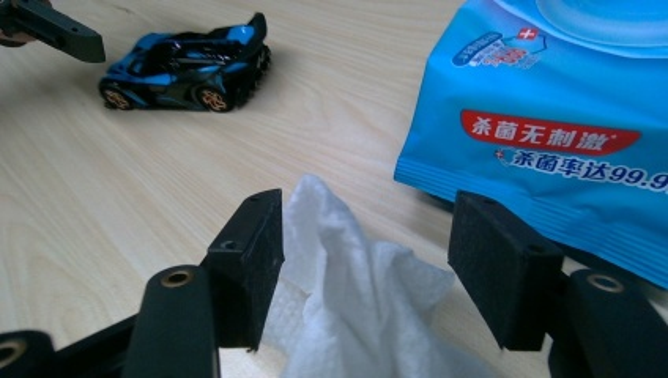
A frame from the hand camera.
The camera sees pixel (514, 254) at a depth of 7.0 cm.
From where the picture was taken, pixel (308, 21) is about 28.7 cm away.
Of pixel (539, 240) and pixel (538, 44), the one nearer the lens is pixel (539, 240).
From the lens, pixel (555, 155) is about 11.2 cm away.
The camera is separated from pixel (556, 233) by 12.1 cm.
